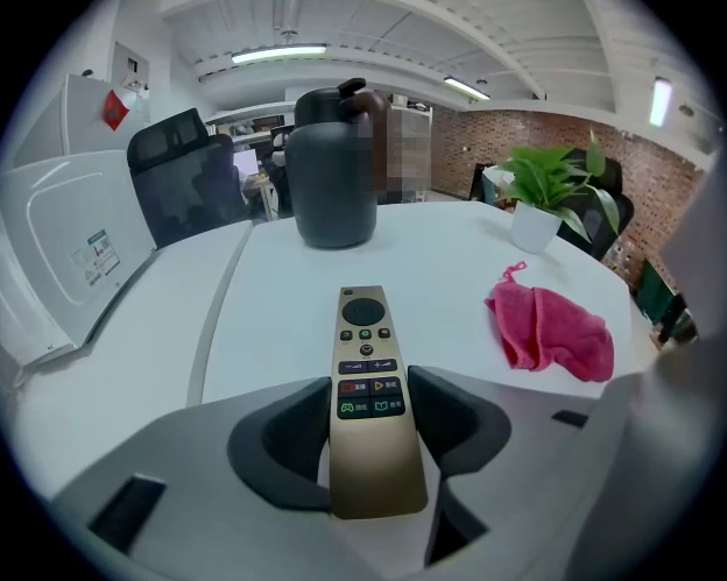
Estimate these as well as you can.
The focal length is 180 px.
Taking pixel x=301, y=155 as the closer one, how much farther is pixel x=260, y=245? Answer in millimeters. Digits only.
112
Any idea how far pixel x=367, y=207 is from pixel x=260, y=245? Answer in millimeters. Digits only.
204
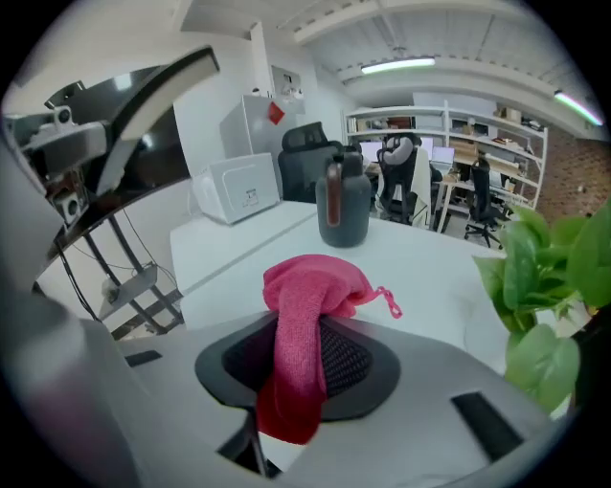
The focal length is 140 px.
Taking pixel x=221, y=308 as the closer one, how much farther is pixel x=247, y=177? Answer in millimeters. Digits only.
302
Any idea how far pixel x=221, y=308 is from pixel x=317, y=190? Answer in millimeters. Digits only.
330
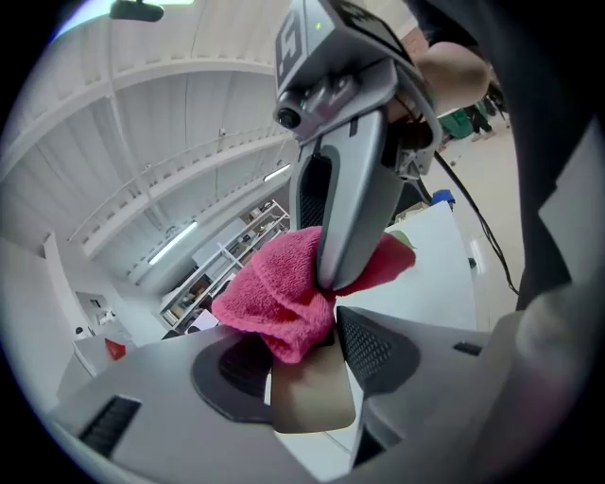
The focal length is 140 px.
Any idea how far pixel x=178, y=284 is from pixel x=245, y=185? Answer in millimeters. Digits only.
3492
